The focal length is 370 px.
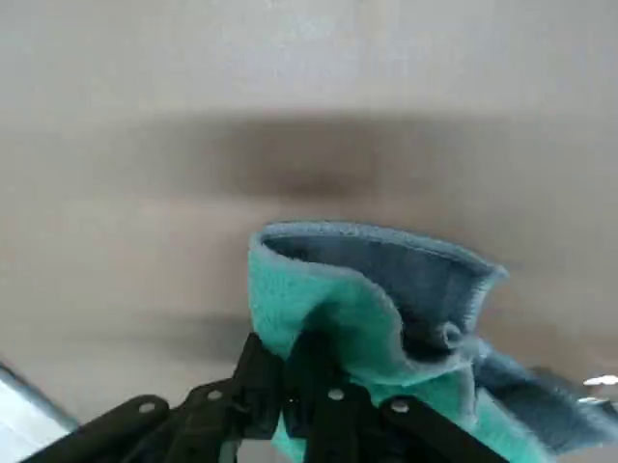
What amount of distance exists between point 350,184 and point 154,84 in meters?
0.08

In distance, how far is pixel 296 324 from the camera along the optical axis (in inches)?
5.28

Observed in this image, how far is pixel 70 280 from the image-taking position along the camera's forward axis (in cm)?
17.3

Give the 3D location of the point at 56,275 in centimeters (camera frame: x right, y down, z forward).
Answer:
(-11.9, 1.9, 17.2)

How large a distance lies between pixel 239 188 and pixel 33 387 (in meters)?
0.17

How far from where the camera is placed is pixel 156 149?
0.15 metres

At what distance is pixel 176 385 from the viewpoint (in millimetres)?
194

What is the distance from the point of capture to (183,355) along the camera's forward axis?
7.30 inches

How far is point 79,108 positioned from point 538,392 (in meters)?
0.24

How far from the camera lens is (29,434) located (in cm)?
20.9

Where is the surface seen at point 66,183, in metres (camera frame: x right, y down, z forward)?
(-0.102, -0.022, 0.154)

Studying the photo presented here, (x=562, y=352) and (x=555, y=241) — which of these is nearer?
(x=555, y=241)

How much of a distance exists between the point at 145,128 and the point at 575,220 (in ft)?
0.57

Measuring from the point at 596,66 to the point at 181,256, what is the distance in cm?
17.2

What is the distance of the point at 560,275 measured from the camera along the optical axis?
0.511 ft

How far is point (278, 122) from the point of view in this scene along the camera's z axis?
0.458ft

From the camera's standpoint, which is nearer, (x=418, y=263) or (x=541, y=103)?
(x=541, y=103)

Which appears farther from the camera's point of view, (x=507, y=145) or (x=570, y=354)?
(x=570, y=354)

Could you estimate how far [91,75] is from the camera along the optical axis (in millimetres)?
137

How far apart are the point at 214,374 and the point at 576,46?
203mm

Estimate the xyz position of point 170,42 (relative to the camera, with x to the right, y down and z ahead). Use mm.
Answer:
(-50, -69, 132)
